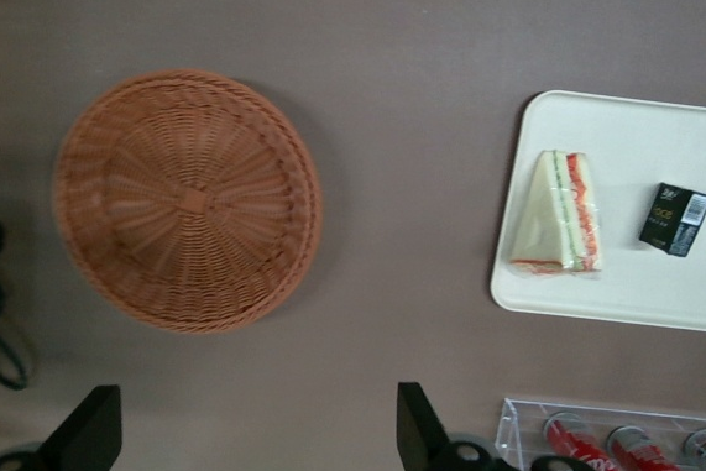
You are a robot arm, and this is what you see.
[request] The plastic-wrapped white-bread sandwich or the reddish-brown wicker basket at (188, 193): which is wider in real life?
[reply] The reddish-brown wicker basket
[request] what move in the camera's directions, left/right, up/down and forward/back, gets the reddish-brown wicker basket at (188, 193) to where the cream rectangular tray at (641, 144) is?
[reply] Right: 52.2 cm / up: 5.7 cm / back: 1.4 cm
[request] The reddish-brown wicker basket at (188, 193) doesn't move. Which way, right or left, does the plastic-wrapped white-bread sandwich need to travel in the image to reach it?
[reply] Left
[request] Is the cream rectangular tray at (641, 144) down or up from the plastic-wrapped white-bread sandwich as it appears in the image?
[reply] Up
